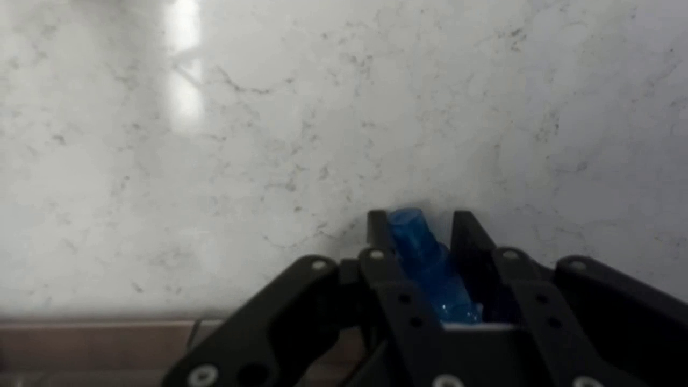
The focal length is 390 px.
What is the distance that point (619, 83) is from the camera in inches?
6.33

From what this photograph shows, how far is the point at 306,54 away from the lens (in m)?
0.145

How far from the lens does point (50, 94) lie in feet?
0.463

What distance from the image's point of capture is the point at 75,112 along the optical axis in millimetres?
144

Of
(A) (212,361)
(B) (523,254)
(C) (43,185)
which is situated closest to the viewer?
(A) (212,361)

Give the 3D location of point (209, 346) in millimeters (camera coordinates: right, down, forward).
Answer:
(-30, 34, 87)

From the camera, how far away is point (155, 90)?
14.4 cm

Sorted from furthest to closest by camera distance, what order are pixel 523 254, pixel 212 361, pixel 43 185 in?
pixel 43 185, pixel 523 254, pixel 212 361

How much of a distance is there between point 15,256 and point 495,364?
7.23 inches

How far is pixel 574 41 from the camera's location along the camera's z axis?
6.03 inches

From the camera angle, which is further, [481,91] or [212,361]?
[481,91]

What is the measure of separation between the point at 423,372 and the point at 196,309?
0.445 feet

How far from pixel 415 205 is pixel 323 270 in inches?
2.67

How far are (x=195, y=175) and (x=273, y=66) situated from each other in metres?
0.053

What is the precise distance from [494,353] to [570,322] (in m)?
0.019

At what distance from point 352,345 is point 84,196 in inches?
5.04

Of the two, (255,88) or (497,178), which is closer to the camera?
(255,88)

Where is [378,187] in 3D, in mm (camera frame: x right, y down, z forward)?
(13, -3, 166)

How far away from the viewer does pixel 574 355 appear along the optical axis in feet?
0.249

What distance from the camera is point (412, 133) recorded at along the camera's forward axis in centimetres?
15.9

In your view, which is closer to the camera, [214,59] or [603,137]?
[214,59]

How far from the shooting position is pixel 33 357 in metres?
0.167

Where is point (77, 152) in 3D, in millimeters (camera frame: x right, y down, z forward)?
(-102, -16, 149)
